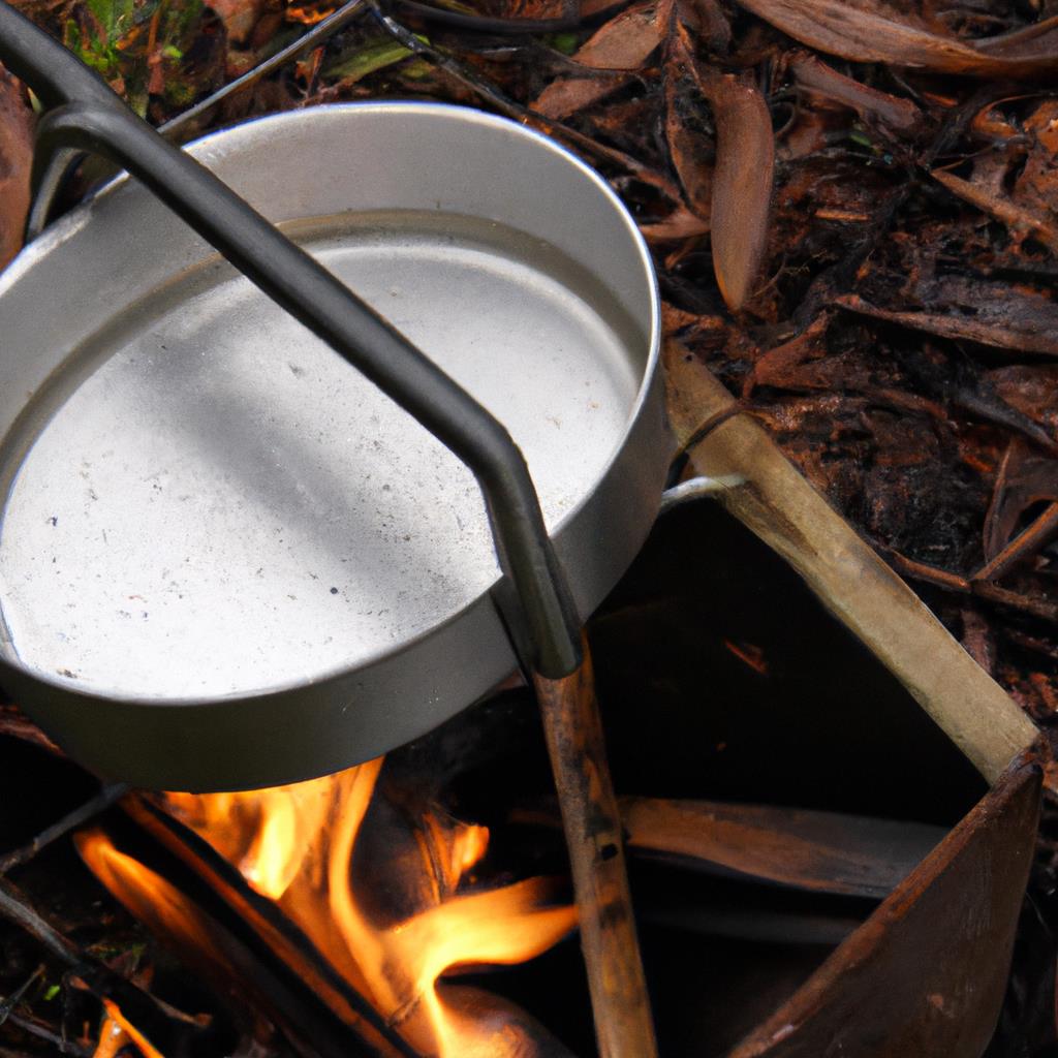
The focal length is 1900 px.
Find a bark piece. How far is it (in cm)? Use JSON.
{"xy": [783, 844], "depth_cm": 50.8}
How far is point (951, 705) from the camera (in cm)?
46.5
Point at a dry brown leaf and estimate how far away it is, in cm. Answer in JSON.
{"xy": [740, 184], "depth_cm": 59.1}
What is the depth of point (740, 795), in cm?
52.8
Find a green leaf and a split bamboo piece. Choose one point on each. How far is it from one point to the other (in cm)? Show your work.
Green leaf: pixel (369, 59), depth ≈ 62.6 cm
Split bamboo piece: pixel (842, 566), depth ≈ 48.1 cm
Offset across the image ≈ 21.1 cm
Depth offset = 62.6 − 48.1 = 14.5 cm
Total distance = √(offset across the image² + depth offset²) = √(21.1² + 14.5²) = 25.6 cm
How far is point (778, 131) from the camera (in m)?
0.601
